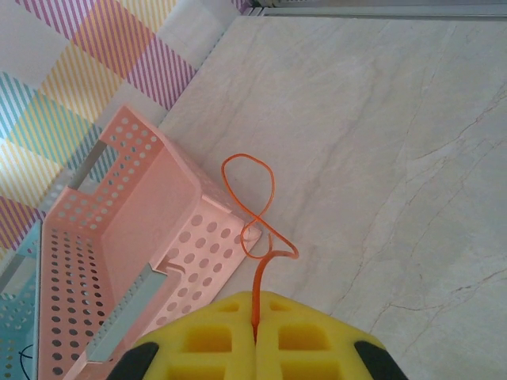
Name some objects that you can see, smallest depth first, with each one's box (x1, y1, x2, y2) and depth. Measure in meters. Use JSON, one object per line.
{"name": "pink plastic basket", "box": [38, 107, 247, 380], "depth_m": 0.370}
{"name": "colorful checkered fabric", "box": [0, 0, 249, 260], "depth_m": 0.457}
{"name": "blue plastic basket", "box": [0, 222, 41, 380], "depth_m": 0.459}

